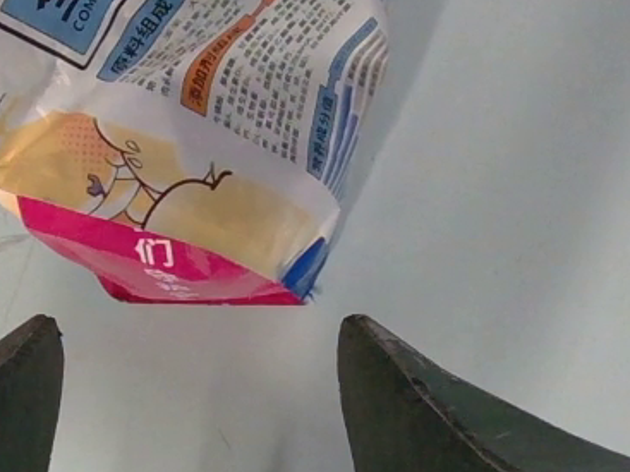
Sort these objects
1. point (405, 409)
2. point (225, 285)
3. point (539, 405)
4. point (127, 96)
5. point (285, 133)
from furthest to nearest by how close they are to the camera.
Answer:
point (539, 405), point (225, 285), point (285, 133), point (127, 96), point (405, 409)

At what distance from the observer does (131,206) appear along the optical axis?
8.62 inches

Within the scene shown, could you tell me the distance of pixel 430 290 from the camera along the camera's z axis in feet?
1.34

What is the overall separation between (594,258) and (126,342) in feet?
0.84

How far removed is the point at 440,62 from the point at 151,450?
0.27 meters

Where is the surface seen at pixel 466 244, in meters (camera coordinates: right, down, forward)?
(0.078, 0.005, 0.411)

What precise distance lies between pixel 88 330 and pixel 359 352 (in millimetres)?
321

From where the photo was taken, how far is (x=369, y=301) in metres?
0.41

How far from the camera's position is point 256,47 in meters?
0.25

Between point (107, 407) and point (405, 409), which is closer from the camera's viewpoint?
point (405, 409)

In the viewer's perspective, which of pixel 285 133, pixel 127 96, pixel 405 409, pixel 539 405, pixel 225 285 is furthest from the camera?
pixel 539 405

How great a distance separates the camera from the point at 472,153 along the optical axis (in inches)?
16.32

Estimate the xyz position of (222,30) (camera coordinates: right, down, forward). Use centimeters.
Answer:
(-2.9, -6.4, 22.7)

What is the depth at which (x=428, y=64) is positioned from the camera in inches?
16.52

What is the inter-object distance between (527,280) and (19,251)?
0.29 meters

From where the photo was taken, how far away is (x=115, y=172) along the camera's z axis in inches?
8.52

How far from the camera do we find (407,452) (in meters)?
0.10

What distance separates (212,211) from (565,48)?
0.26 metres

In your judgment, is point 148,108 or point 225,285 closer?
point 148,108

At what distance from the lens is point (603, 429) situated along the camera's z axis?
15.76 inches

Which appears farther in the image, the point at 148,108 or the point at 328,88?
the point at 328,88

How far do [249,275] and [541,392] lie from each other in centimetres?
19.1

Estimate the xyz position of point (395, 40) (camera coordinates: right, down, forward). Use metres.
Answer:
(0.043, -0.109, 0.422)
